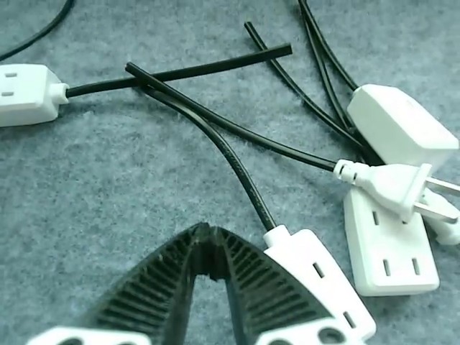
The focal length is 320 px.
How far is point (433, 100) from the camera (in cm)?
19.0
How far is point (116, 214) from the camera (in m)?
0.17
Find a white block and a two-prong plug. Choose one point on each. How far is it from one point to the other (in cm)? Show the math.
White block: pixel (400, 126), depth ~ 15.1 cm
Two-prong plug: pixel (399, 187), depth ~ 13.8 cm
Difference in the image plane ~ 2.9 cm
Depth difference = 15.1 - 13.8 = 1.3 cm
Distance = sqrt(difference in the image plane**2 + depth difference**2) = sqrt(2.9**2 + 1.3**2) = 3.2 cm
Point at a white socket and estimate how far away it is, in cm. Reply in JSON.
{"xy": [316, 277], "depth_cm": 13.9}
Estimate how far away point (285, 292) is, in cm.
9.3
